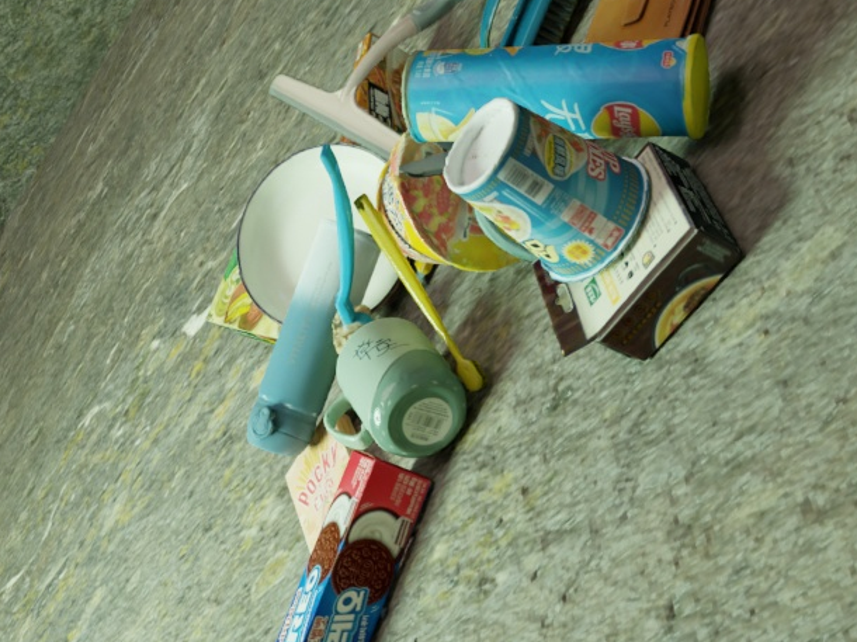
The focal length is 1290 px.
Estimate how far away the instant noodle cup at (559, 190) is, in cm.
86.0
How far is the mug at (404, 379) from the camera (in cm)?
104.6
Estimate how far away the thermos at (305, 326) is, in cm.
119.0
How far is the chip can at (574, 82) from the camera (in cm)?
92.0
